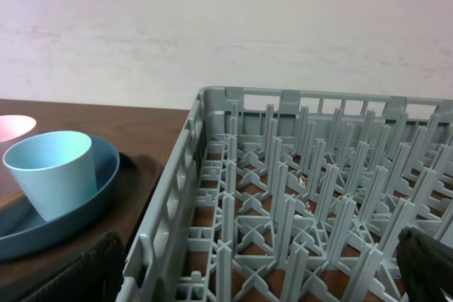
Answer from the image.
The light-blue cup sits 314 mm from the gripper's fingertips.
